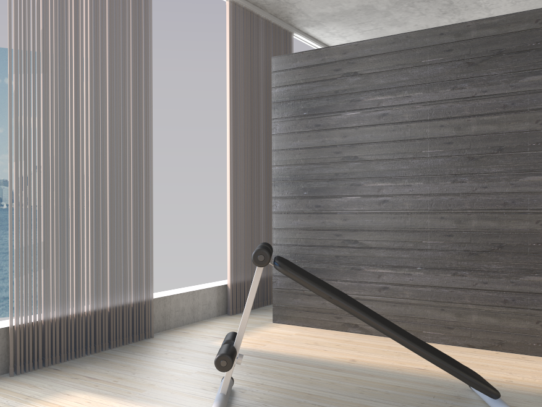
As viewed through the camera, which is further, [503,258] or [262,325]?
[262,325]

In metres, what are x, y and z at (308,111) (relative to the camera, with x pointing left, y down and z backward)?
(-0.29, -0.71, -4.25)

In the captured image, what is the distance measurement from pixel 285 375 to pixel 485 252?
1554 millimetres

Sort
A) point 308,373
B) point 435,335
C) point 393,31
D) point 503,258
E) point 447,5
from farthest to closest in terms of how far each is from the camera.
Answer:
point 393,31, point 447,5, point 435,335, point 503,258, point 308,373

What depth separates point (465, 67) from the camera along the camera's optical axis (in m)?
3.63

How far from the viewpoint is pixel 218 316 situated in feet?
15.4

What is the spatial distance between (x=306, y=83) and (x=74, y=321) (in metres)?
2.41

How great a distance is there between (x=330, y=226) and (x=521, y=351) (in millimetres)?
1528

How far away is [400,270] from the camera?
3.85 meters

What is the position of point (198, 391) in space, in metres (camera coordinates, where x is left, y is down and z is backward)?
(0.36, 0.95, -2.75)

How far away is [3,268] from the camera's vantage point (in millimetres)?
29700

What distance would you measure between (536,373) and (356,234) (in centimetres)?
148

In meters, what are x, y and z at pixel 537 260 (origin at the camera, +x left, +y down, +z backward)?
(-1.65, 0.35, -3.39)

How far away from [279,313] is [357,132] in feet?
5.07

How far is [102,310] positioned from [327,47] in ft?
8.18

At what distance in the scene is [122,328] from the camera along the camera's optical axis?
3.71 meters

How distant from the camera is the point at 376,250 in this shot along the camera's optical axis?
3.95 meters

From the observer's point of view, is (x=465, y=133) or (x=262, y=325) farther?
(x=262, y=325)

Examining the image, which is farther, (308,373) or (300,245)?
(300,245)

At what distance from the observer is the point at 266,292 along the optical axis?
5.21 meters

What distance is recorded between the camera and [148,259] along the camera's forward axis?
3.89 m

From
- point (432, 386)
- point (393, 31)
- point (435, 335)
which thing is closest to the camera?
point (432, 386)

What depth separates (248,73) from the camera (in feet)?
16.3
